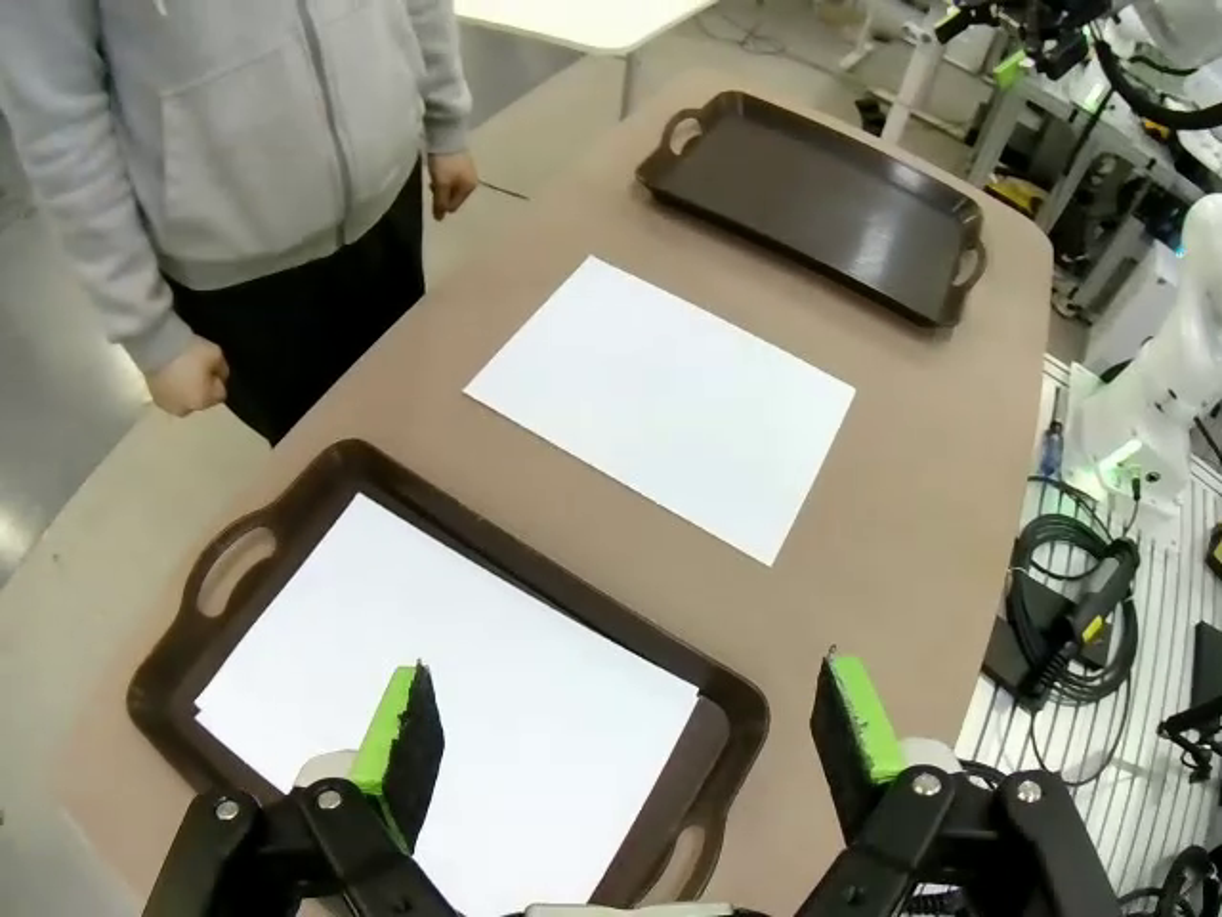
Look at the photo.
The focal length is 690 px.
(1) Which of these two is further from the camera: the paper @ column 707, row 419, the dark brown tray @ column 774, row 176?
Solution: the dark brown tray
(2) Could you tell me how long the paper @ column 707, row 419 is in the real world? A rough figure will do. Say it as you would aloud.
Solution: thirty centimetres
